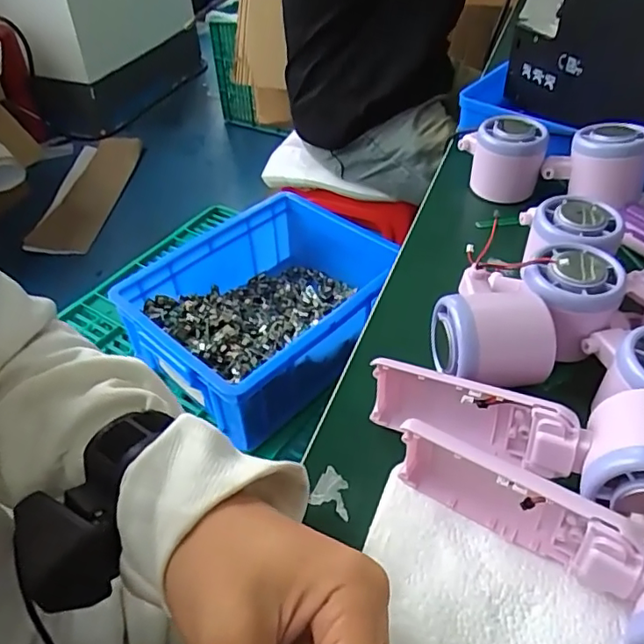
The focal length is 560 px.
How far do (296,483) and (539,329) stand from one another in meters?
0.153

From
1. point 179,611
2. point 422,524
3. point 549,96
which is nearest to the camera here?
point 179,611

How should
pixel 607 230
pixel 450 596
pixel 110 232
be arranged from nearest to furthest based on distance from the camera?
pixel 450 596 → pixel 607 230 → pixel 110 232

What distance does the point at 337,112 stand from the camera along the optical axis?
97.1 centimetres

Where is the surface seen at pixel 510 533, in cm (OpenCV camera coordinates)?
(8.7, 9.7, 26.0)

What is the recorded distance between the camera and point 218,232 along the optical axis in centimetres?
82.2

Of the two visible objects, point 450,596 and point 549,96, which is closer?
point 450,596

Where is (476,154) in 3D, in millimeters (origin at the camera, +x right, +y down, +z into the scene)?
(138, -149, 504)

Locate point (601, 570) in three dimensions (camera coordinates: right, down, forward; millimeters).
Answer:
(111, 98, 223)

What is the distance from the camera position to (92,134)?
2.002 meters

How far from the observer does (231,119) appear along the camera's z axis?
2081 mm

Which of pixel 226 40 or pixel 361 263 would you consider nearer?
pixel 361 263

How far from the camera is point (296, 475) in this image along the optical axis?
10.63 inches

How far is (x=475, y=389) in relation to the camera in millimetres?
278

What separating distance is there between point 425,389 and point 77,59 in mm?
1963

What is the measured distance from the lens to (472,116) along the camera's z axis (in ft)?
1.772

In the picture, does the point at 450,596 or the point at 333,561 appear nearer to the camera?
the point at 333,561

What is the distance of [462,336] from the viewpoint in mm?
311

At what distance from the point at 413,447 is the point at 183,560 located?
12.3cm

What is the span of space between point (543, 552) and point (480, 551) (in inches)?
1.09

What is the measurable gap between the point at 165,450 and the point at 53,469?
0.081 m

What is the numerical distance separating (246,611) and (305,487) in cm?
8.9

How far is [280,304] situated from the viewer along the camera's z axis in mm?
844
